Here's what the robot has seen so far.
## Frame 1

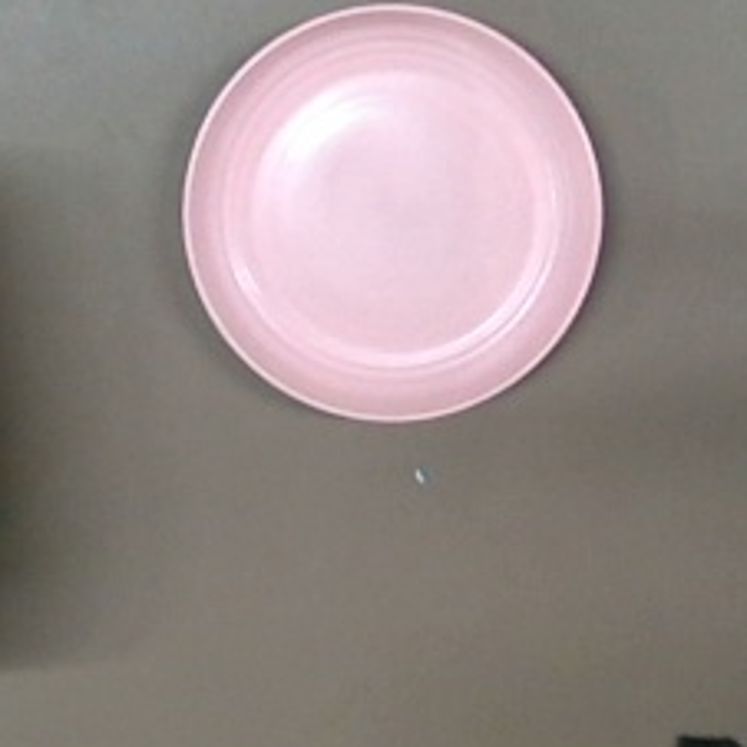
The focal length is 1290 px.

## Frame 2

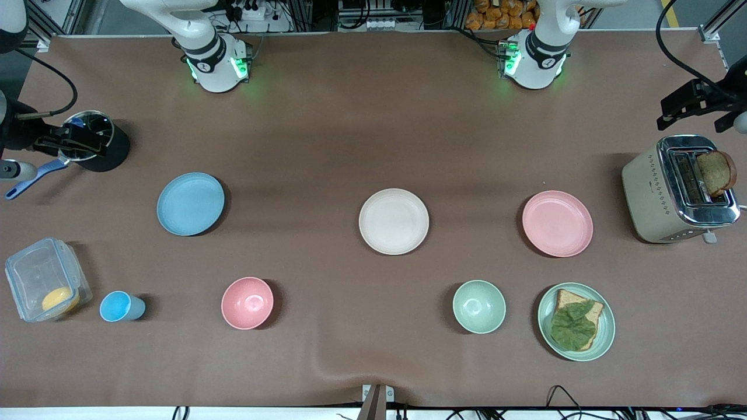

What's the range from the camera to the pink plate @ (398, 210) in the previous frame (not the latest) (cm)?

62.7 centimetres

